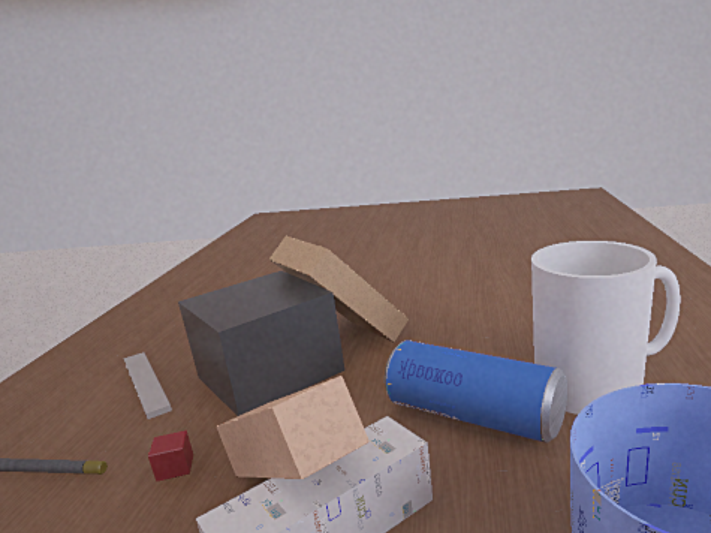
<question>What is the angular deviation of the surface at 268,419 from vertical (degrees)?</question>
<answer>1</answer>
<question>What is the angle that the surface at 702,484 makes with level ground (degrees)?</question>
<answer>87</answer>
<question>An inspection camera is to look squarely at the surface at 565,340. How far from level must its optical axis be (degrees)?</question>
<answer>1</answer>
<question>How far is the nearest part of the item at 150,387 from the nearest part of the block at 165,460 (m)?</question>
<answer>0.072</answer>
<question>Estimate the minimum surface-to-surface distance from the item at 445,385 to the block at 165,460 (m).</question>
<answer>0.153</answer>
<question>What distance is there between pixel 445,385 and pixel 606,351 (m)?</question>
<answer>0.120</answer>
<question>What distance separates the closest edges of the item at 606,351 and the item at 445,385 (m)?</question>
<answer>0.007</answer>
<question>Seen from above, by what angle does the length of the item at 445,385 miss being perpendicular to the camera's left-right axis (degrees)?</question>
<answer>51</answer>
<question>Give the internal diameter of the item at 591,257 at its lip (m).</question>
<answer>0.080</answer>
